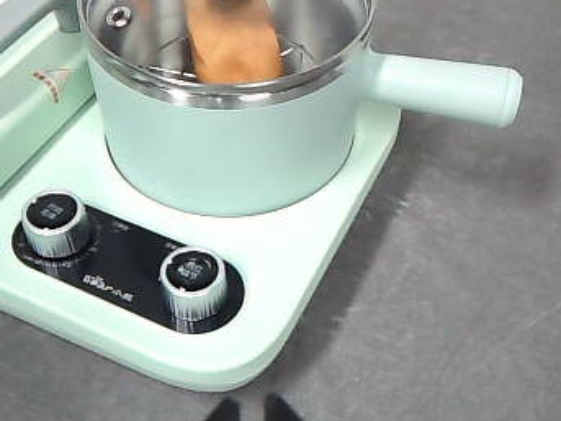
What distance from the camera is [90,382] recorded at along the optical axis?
0.403 m

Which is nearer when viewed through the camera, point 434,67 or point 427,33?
point 434,67

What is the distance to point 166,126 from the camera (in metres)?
0.370

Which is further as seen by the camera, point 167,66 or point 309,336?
point 167,66

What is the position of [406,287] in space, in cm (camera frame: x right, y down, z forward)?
(7.7, 4.7, 45.4)

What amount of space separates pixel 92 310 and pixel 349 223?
15.5 centimetres

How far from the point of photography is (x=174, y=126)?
368 millimetres

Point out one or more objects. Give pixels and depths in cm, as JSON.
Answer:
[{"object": "steamer", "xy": [229, 133], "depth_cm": 36.6}, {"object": "orange-brown potato", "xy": [233, 36], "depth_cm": 39.4}]

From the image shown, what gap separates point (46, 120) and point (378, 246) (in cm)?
22.0

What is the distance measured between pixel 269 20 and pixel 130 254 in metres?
0.147

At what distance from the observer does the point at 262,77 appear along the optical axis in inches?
15.71

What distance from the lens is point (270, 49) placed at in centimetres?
40.1

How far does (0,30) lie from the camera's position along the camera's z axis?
40.5 cm

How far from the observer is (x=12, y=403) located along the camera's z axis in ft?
1.290

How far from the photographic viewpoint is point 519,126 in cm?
55.5

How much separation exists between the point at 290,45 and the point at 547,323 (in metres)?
0.226

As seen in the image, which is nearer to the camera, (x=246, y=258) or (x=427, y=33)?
(x=246, y=258)

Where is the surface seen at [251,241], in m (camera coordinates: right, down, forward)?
(-0.016, 0.017, 0.403)
